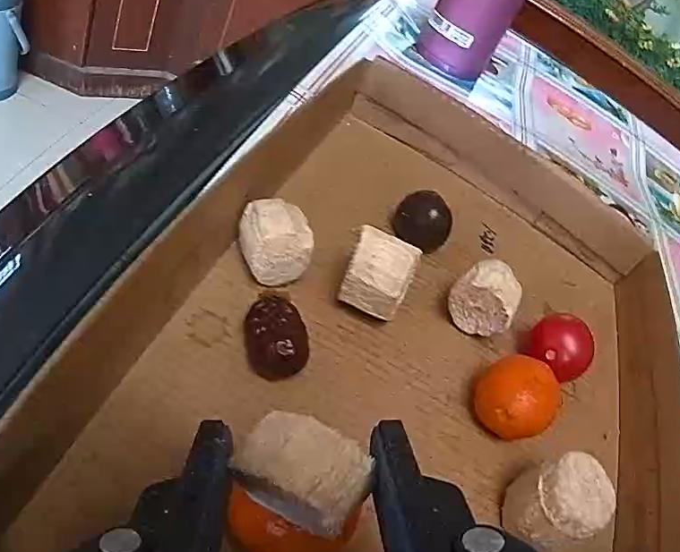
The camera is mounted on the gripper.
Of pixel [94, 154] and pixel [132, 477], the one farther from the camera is pixel [94, 154].
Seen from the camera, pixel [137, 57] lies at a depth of 138.2 centimeters.
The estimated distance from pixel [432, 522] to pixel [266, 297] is 10.6 centimeters.
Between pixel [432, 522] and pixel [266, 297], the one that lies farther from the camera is pixel [266, 297].
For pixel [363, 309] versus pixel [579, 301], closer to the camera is pixel [363, 309].
